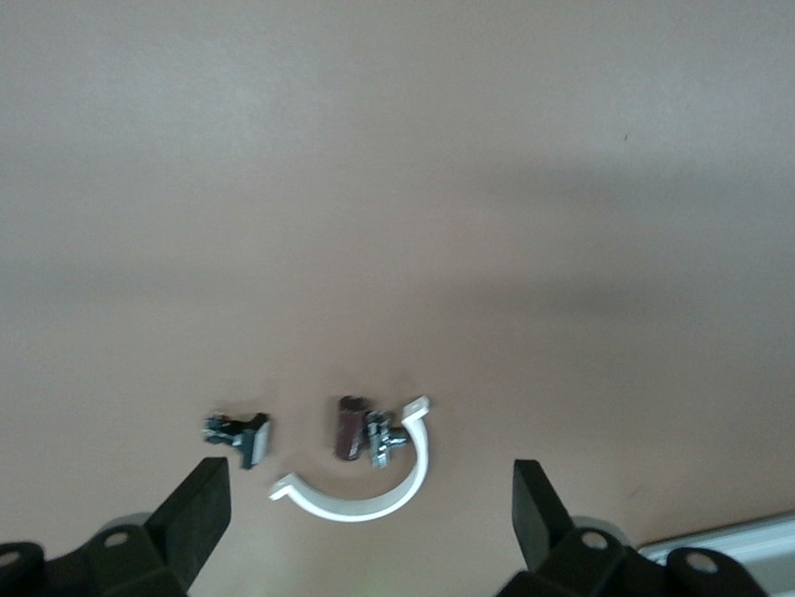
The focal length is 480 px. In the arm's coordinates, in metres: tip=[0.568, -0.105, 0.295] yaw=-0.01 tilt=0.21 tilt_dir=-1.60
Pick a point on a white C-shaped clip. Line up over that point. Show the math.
White C-shaped clip: pixel (365, 510)
Where the gripper would land: (391, 274)
Offset right in the image ≈ -0.034 m
Offset up in the image ≈ -0.266 m
Image right, in the arm's axes = (cos(yaw), sin(yaw)) = (cos(-0.01), sin(-0.01)) = (1.000, -0.010)
Image up, in the arm's axes = (-sin(yaw), cos(yaw)) = (0.010, 1.000)
Move = offset right · image right + offset up · image up = -0.034 · (1.000, -0.010) + (-0.266) · (0.010, 1.000) = (-0.037, -0.266) m
Target = tip + move = (0.568, -0.105) + (-0.037, -0.266) = (0.531, -0.371) m
Length of the move = √((-0.037)² + (-0.266)²) = 0.269 m
Lined up before moving (within 0.02 m)? 0.269 ≥ 0.02, so no
